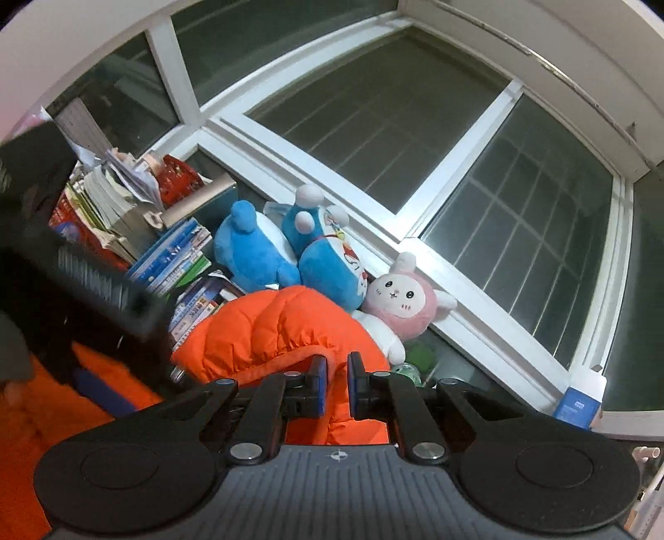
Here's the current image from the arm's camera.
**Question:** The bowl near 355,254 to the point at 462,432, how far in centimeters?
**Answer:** no bowl in this image

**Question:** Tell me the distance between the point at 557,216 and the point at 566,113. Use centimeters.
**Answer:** 60.7 cm

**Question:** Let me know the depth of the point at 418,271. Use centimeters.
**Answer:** 71.6 cm

